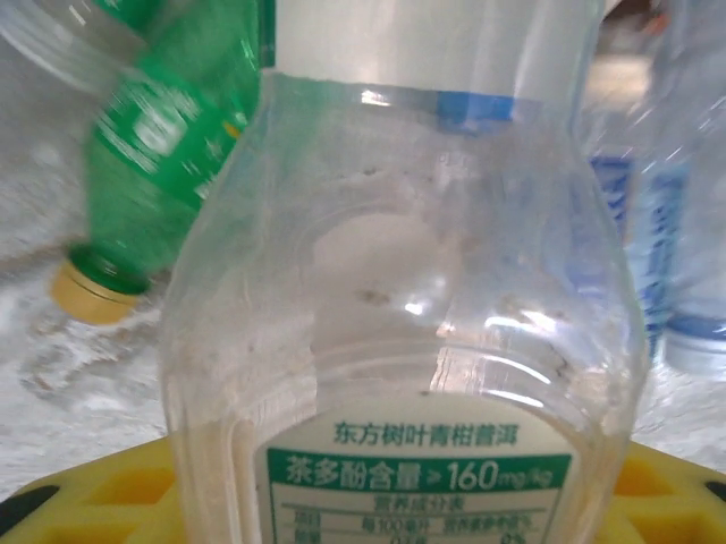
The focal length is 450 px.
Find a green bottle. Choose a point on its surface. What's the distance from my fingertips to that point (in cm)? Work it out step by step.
Where the fingertips would meet: at (374, 439), depth ≈ 9.3 cm
Green bottle: at (167, 130), depth ≈ 13.6 cm
Forward = object depth - fingertip depth = 13.6 - 9.3 = 4.3 cm
Right of the fingertips ≈ -6.3 cm
Down from the fingertips ≈ -7.9 cm
Straight-line distance = sqrt(forward^2 + right^2 + down^2) = sqrt(4.3^2 + (-6.3)^2 + (-7.9)^2) = 11.0 cm
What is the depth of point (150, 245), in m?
0.154
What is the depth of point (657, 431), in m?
0.231
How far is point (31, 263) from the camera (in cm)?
19.9
